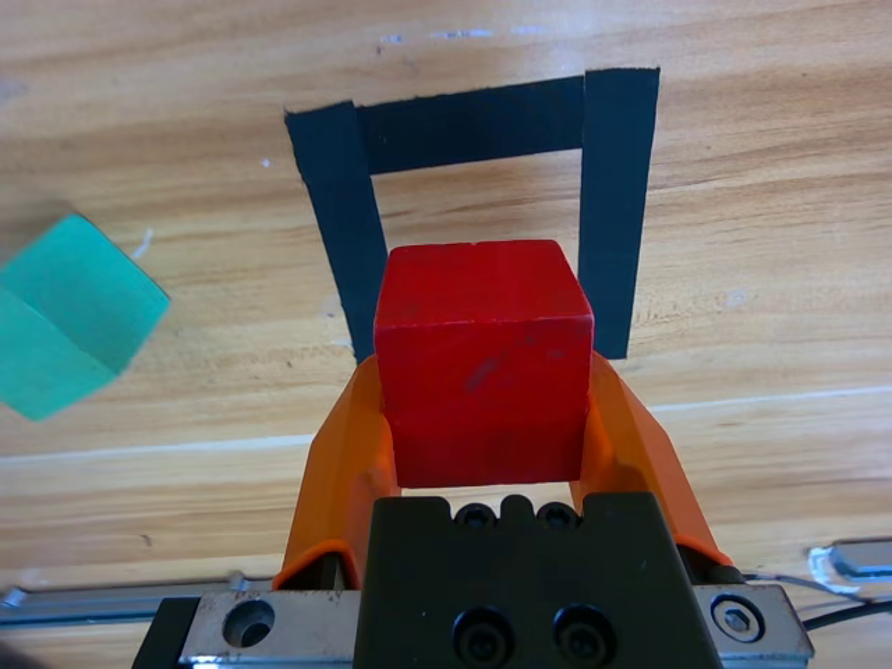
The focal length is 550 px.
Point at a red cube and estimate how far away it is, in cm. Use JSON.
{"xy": [481, 363], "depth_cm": 10.4}
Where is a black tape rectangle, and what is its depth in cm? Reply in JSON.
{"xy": [616, 209], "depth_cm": 16.9}
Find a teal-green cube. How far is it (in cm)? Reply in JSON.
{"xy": [70, 314], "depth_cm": 15.3}
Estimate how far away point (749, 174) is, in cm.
16.2
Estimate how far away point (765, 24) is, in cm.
13.7
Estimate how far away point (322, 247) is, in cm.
17.8
